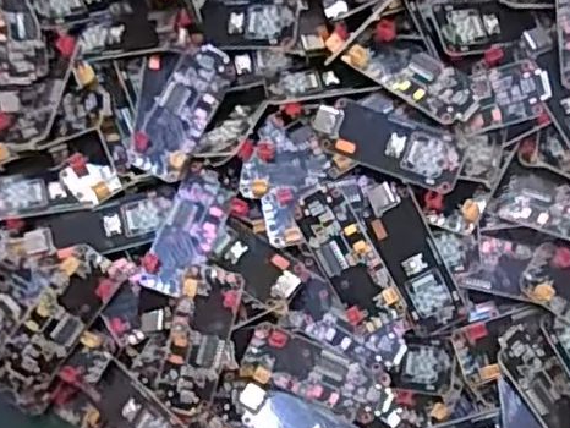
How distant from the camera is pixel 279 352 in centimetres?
25.6

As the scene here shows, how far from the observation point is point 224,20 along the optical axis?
0.289 meters

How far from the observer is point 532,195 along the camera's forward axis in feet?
0.814

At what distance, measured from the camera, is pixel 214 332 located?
257 millimetres

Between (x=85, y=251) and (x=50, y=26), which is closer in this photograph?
(x=85, y=251)

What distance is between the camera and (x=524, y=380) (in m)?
0.235

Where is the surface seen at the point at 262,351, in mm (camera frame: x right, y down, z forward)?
(-7, 46, 256)

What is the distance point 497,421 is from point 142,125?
0.159m

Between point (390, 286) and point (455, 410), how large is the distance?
49 millimetres

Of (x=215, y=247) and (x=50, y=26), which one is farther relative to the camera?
(x=50, y=26)

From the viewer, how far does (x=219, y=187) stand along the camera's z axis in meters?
0.275

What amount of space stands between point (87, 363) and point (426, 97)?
147mm

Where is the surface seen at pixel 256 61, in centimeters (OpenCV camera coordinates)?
(-0.9, -5.4, 28.5)

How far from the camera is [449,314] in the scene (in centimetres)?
24.5

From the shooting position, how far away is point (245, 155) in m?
0.272

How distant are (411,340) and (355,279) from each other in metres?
0.029

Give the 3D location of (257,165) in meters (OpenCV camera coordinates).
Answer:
(-0.009, -0.016, 0.270)

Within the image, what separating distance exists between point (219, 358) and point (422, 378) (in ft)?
0.226

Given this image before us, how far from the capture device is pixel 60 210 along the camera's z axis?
27.7 centimetres

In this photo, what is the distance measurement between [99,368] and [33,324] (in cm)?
2.6
